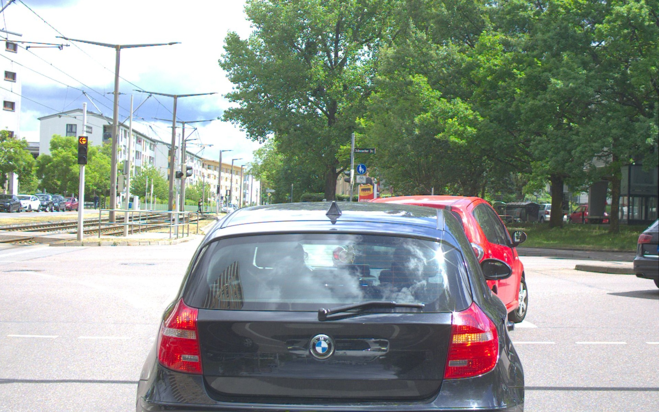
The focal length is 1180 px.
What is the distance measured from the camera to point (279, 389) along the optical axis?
463 centimetres

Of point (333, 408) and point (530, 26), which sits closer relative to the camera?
point (333, 408)

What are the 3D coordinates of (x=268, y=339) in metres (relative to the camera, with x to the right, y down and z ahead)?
(-0.23, 0.54, 4.67)

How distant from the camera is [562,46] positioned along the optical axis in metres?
38.1

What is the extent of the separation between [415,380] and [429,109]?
154 feet

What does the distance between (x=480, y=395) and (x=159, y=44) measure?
2360 inches

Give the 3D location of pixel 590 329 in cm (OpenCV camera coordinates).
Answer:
(291, 140, 1300)

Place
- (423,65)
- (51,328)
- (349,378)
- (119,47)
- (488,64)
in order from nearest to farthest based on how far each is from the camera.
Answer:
(349,378), (51,328), (488,64), (423,65), (119,47)

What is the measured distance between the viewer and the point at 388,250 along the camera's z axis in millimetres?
4941

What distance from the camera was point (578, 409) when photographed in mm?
8213

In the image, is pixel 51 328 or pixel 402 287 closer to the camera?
pixel 402 287

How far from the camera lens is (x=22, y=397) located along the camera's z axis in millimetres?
8408

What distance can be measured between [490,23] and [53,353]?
42.5 metres

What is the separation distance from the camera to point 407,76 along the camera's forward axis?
53.1 metres

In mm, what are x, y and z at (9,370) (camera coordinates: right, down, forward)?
(-2586, 1361, 9565)

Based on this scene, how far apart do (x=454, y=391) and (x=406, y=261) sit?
0.61 m

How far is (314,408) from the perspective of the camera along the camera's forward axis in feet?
15.1

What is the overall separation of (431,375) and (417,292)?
0.63 meters

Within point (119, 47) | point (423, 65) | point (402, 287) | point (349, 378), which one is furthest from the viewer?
point (119, 47)

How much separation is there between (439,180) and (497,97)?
6.03 m

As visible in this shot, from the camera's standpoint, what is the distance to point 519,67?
154ft

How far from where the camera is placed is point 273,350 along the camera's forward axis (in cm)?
473

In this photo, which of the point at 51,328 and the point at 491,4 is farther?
the point at 491,4
